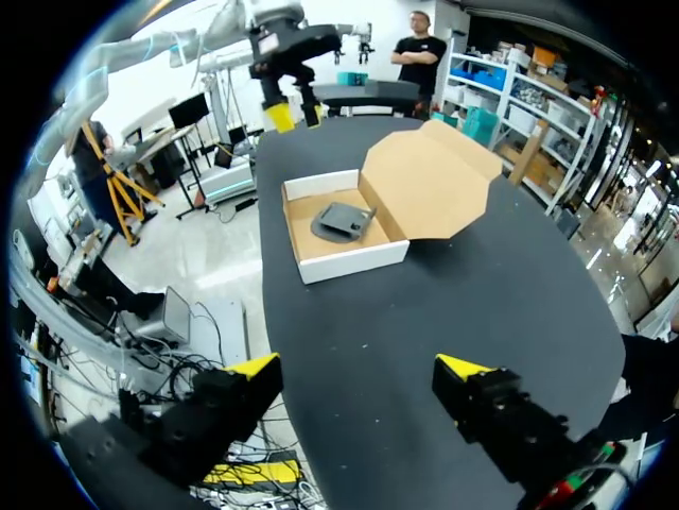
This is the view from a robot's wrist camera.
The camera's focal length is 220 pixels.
pixel (x=332, y=329) camera distance = 256 millimeters
farther of the box at (x=350, y=259) and pixel (x=386, y=112) = pixel (x=386, y=112)
farther of pixel (x=481, y=108) and pixel (x=313, y=443) = pixel (x=481, y=108)
distance between pixel (x=332, y=329) and pixel (x=347, y=445) = 136 millimeters
more distant: pixel (x=347, y=445) or pixel (x=282, y=142) = pixel (x=282, y=142)
